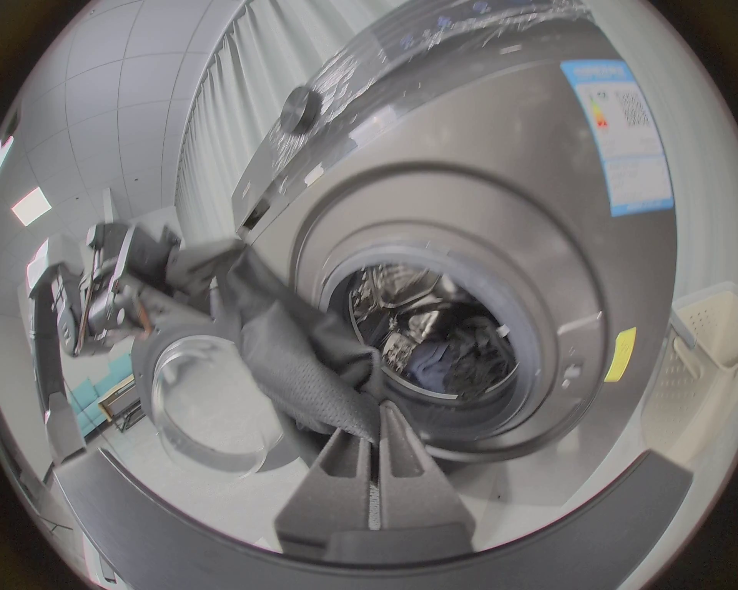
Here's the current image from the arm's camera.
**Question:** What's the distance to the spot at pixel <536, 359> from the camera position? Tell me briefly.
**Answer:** 0.151 metres or so.

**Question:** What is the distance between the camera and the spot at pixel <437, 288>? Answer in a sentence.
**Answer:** The depth is 0.489 metres.

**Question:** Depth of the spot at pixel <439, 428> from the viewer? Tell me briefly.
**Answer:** Roughly 0.279 metres.

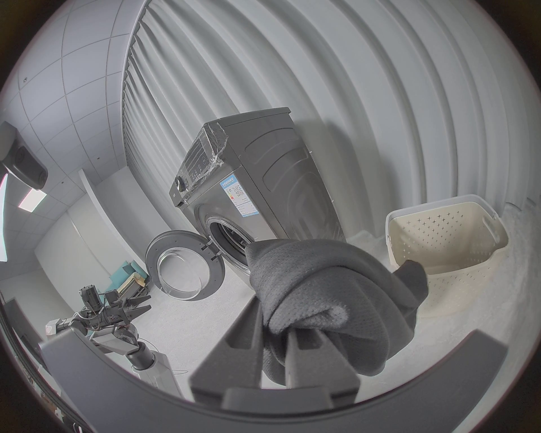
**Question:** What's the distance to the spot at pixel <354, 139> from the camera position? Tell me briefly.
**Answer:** 0.537 metres or so.

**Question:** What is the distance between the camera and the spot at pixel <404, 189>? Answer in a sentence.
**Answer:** The depth is 0.561 metres.

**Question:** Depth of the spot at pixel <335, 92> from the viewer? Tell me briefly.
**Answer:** Roughly 0.457 metres.

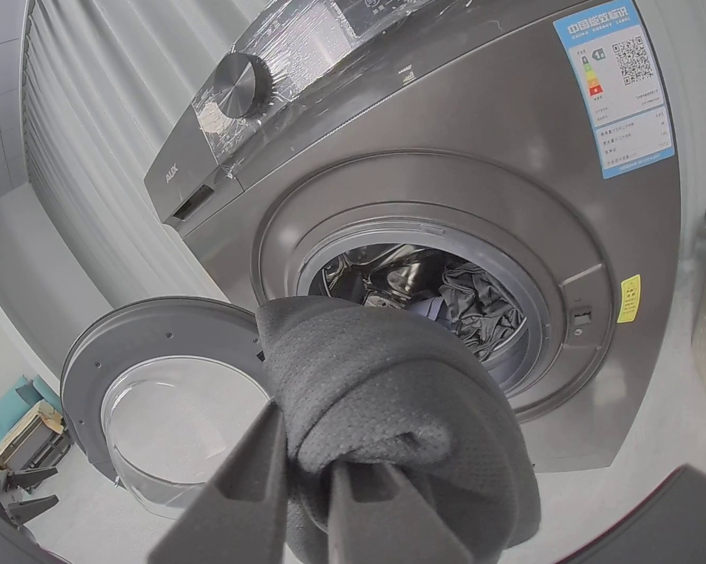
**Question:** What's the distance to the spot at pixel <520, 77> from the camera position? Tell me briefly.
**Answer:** 0.136 metres or so.

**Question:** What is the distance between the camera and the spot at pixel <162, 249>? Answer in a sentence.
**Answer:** The depth is 1.363 metres.

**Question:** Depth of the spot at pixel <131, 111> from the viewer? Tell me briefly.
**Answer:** Roughly 0.801 metres.

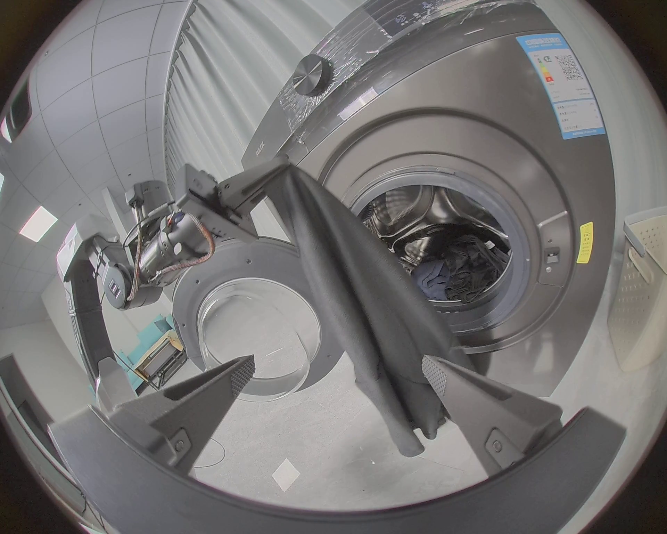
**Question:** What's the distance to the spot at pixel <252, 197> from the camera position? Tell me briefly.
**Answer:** 0.163 metres or so.

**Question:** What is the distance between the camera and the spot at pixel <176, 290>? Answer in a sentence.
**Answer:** The depth is 0.319 metres.

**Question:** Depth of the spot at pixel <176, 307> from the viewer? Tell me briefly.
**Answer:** Roughly 0.329 metres.

